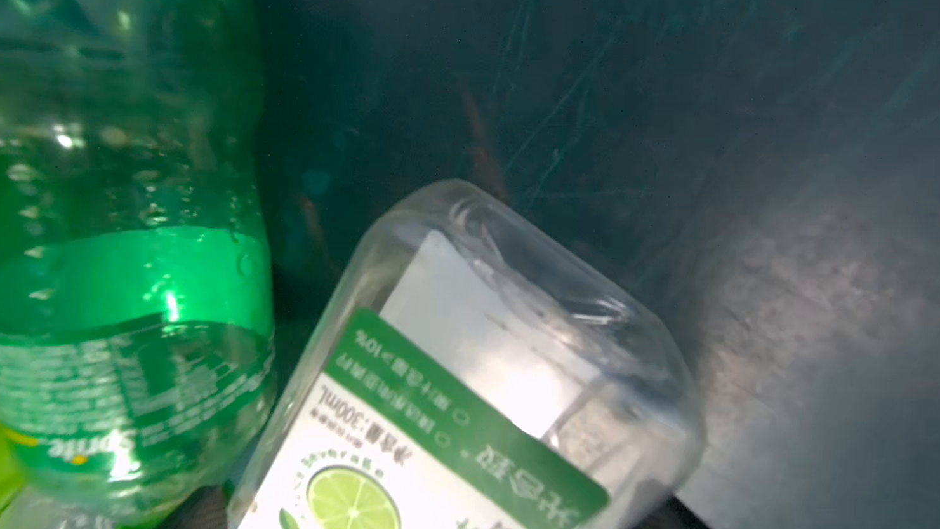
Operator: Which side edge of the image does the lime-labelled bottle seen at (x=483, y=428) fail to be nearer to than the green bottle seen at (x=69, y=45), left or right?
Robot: Left
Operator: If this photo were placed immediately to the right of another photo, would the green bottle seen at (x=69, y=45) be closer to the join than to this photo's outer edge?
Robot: Yes
